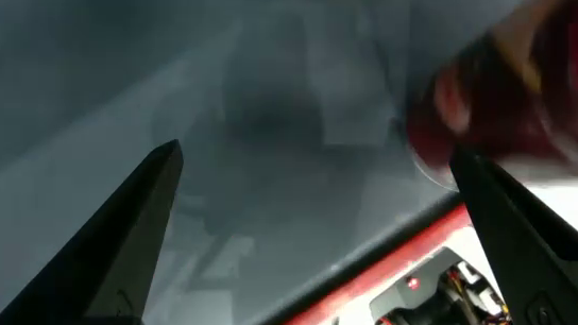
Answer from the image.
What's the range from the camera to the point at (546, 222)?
8.7 centimetres
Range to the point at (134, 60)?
18.7 centimetres
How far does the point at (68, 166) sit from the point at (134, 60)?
6.5 centimetres
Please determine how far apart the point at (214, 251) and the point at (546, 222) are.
13.9 centimetres
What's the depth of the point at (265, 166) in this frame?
18.0 centimetres
